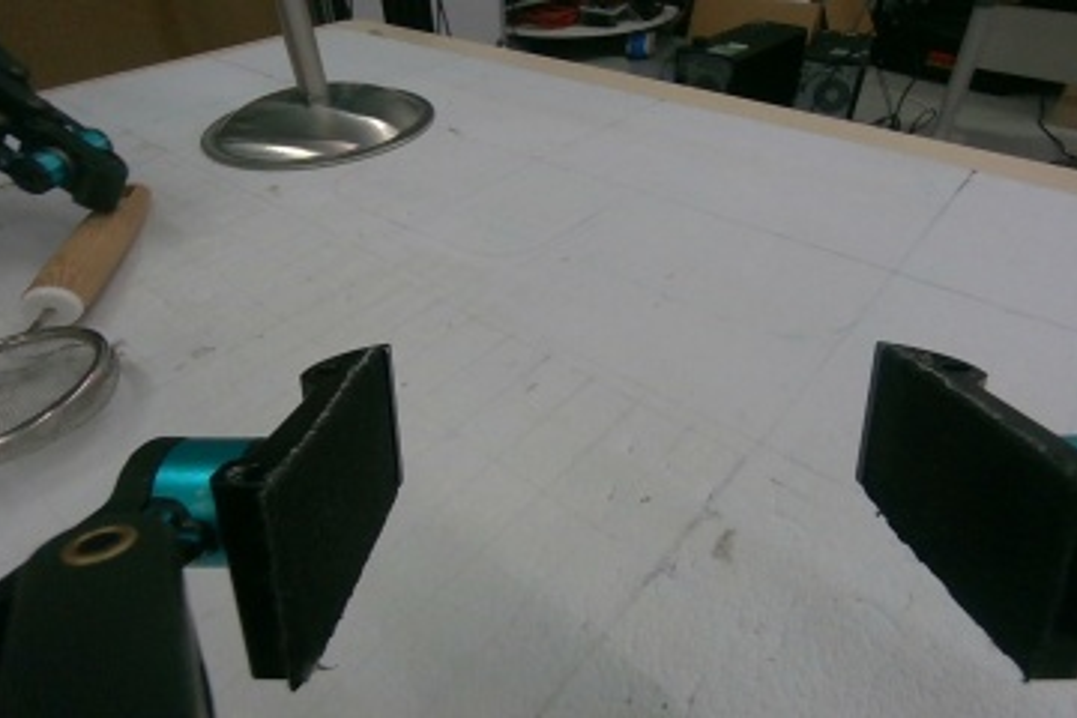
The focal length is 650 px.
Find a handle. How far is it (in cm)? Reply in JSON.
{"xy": [67, 288], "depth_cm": 25.0}
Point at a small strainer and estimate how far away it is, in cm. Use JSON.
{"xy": [13, 393], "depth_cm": 22.9}
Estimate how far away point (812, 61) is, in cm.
162.1
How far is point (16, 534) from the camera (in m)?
0.18
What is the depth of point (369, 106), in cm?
43.5
